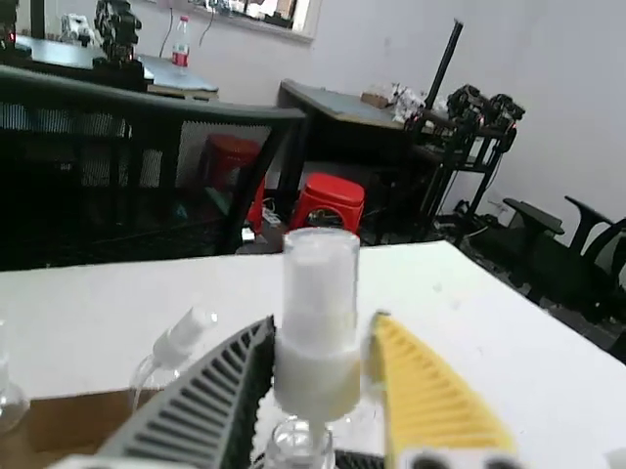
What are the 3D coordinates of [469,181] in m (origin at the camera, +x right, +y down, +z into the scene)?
(0.910, -0.279, 2.458)

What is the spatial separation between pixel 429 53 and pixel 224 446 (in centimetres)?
284.4

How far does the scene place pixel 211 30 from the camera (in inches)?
78.17

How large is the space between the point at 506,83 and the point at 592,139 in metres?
0.589

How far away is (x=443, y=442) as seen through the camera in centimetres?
7.8

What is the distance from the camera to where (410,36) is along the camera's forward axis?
8.204 feet

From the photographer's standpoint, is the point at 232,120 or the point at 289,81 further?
the point at 289,81

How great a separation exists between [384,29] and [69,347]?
243.0 centimetres

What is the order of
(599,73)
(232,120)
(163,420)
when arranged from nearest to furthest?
1. (163,420)
2. (232,120)
3. (599,73)

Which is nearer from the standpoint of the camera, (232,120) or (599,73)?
(232,120)

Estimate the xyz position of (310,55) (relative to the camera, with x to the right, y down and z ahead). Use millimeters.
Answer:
(26, -899, 2262)

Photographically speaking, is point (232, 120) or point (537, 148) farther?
point (537, 148)

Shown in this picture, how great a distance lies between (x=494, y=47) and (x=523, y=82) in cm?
29.7

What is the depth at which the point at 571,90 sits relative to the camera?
2328mm

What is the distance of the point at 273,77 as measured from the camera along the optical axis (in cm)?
222.2

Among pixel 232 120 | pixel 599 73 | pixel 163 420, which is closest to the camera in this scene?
pixel 163 420

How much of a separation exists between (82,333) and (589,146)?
2547 mm

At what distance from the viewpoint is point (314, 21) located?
2192 mm

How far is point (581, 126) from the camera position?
7.546ft

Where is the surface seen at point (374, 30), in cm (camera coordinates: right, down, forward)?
(36.9, -107.8, 238.7)

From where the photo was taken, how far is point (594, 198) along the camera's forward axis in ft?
7.429

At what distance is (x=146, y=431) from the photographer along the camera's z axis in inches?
3.19

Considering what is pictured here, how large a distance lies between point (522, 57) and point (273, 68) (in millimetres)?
1430
